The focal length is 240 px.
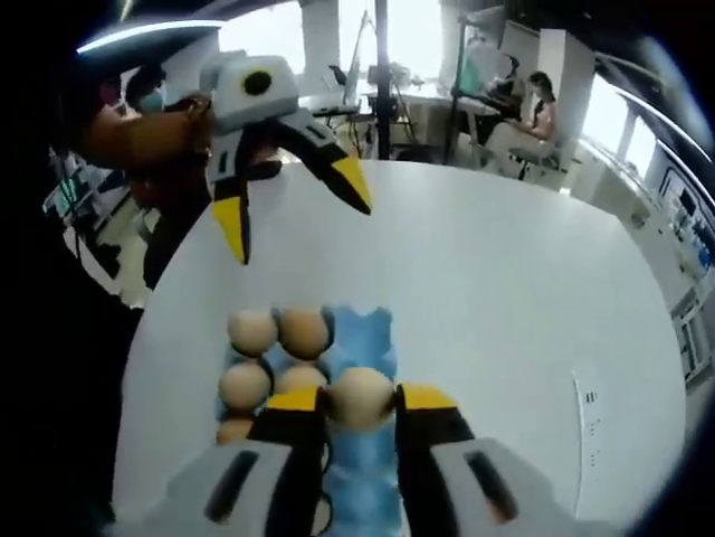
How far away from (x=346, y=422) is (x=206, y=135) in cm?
30.9

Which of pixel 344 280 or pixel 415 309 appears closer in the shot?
pixel 415 309

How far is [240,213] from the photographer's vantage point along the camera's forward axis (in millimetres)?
138

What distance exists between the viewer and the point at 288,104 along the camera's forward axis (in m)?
0.162

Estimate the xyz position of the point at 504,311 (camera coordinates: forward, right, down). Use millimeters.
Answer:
(229, 164, 41)

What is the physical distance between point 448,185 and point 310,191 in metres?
0.255

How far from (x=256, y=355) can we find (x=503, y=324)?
0.246 metres

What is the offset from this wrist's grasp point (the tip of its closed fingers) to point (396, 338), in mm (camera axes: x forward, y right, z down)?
(87, 23, 4)

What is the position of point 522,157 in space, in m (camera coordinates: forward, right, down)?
(1.355, 1.281, -0.934)

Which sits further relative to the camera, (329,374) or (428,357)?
(428,357)

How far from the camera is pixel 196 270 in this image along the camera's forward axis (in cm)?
27.5

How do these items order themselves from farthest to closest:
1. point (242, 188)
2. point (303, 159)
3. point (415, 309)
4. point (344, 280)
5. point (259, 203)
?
point (259, 203)
point (344, 280)
point (415, 309)
point (303, 159)
point (242, 188)

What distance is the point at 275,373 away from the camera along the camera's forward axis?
0.162 metres

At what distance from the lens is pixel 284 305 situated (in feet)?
0.782

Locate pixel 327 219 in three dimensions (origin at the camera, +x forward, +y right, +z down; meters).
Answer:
(0.330, -0.046, -0.080)

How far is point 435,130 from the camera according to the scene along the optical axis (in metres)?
2.012

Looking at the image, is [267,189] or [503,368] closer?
[503,368]

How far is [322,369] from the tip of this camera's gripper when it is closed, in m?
0.058

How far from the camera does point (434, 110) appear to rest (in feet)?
6.090

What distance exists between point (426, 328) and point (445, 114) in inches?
94.49

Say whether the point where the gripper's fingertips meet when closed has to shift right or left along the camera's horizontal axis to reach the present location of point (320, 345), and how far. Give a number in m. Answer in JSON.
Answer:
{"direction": "left", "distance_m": 0.042}

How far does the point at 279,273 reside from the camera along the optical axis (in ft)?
0.877

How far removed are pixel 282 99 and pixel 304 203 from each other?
213 mm

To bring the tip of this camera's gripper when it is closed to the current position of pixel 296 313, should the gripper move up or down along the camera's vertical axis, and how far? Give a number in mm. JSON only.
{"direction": "up", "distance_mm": 25}

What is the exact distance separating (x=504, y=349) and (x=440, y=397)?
0.167m

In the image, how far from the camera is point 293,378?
14.4cm

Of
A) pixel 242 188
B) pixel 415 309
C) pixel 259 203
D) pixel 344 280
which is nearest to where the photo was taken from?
pixel 242 188
